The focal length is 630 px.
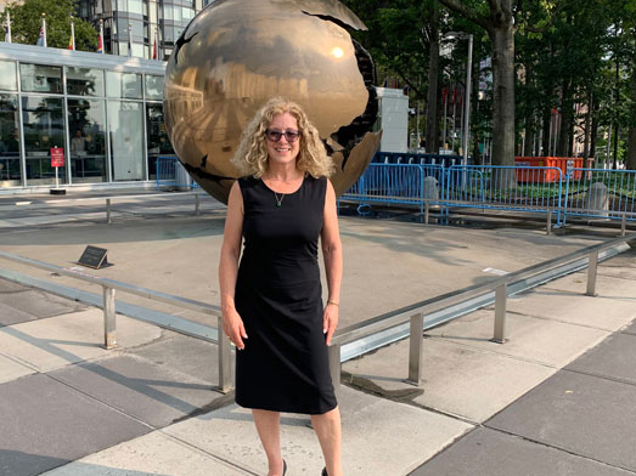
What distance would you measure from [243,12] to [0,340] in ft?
15.2

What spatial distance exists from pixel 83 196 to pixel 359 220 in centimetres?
1003

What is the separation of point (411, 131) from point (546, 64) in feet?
138

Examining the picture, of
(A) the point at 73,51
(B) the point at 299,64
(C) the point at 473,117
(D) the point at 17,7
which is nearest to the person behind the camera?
(B) the point at 299,64

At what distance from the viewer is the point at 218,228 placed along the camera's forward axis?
1146cm

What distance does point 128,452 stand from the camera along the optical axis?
358 cm

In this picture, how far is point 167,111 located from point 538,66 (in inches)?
1037

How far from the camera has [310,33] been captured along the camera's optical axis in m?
7.58

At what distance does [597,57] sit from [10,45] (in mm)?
24716

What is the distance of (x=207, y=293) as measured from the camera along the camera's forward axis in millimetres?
6928

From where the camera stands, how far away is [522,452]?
12.1 ft

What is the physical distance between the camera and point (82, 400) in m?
4.27

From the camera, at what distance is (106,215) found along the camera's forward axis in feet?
47.1

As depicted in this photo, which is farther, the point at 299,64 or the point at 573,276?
the point at 573,276

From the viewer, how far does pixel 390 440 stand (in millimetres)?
3811

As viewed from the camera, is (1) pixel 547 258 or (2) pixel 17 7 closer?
(1) pixel 547 258

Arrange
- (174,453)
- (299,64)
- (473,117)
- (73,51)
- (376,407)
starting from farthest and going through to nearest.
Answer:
1. (473,117)
2. (73,51)
3. (299,64)
4. (376,407)
5. (174,453)

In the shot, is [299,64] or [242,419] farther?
[299,64]

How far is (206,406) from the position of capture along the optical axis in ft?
14.0

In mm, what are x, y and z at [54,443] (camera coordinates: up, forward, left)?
(-1214, 3638, 1553)

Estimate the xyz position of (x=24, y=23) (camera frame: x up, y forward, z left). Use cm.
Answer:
(1653, 4809, 2257)

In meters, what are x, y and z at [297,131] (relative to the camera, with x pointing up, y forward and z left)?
(0.49, 2.92, 0.10)

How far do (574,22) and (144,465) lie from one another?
32769 millimetres
